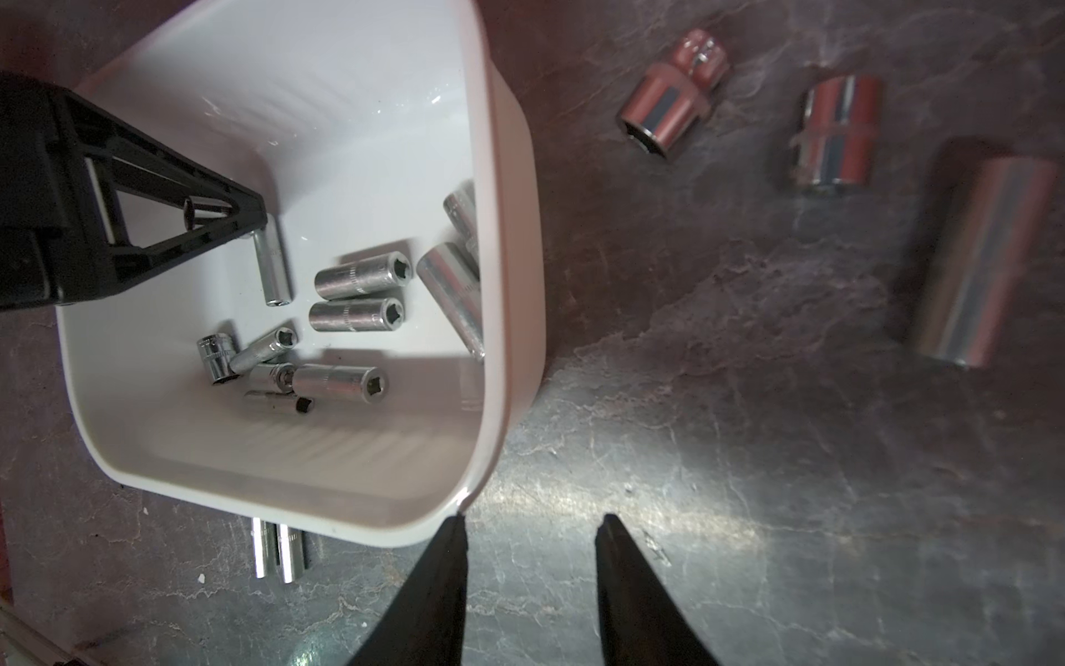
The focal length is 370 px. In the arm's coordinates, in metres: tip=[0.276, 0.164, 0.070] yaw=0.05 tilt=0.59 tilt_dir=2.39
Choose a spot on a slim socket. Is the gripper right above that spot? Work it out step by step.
Slim socket: at (271, 265)
Going straight down, the gripper lands at: (592, 455)
Error right in the picture ≈ -0.174 m
Error up in the picture ≈ 0.076 m
Picture right, in the arm's axes = (cos(yaw), sin(yaw)) = (cos(0.05), sin(0.05)) = (0.999, 0.050)
Picture up, in the arm's axes = (-sin(yaw), cos(yaw)) = (-0.050, 0.999)
Move = error right · picture right + error up · picture up = -0.174 · (0.999, 0.050) + 0.076 · (-0.050, 0.999) = (-0.178, 0.067) m
Goal = tip + move = (0.276, 0.164) + (-0.178, 0.067) = (0.098, 0.231) m
Length of the move = √((-0.178)² + 0.067²) = 0.190 m
Lined up (within 0.02 m)? 0.190 ≥ 0.02, so no
